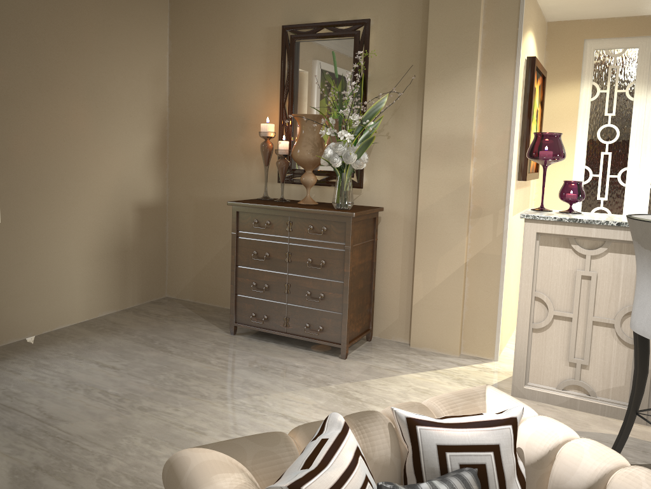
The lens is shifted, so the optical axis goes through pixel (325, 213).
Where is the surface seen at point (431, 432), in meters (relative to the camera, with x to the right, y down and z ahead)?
(0.22, 0.44, 1.15)

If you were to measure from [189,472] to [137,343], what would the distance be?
2363 millimetres

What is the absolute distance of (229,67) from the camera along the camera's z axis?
12.5ft

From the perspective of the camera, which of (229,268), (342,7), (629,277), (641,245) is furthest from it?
(229,268)

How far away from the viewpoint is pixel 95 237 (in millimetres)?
3583

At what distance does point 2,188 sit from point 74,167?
1.54 feet

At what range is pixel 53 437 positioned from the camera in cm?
214

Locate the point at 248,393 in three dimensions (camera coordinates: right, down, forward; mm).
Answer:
(-353, 827, 2597)

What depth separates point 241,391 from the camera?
2.61m

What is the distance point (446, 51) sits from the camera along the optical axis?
3073 millimetres

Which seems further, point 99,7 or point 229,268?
point 229,268

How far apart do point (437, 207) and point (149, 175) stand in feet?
6.71

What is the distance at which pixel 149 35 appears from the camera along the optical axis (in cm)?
386

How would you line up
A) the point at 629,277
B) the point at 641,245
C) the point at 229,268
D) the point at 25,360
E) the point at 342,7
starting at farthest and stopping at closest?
the point at 229,268
the point at 342,7
the point at 25,360
the point at 629,277
the point at 641,245

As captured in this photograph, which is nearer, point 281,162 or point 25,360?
point 25,360

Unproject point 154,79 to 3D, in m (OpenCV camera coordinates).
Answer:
(-1.19, -0.94, 3.93)

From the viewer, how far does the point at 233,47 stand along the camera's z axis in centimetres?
377

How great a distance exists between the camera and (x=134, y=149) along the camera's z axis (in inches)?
150

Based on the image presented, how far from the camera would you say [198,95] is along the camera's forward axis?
155 inches

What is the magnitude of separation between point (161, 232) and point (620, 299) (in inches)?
118

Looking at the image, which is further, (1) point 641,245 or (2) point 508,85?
(2) point 508,85

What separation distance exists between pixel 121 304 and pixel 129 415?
1606mm

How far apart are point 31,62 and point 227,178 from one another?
53.5 inches
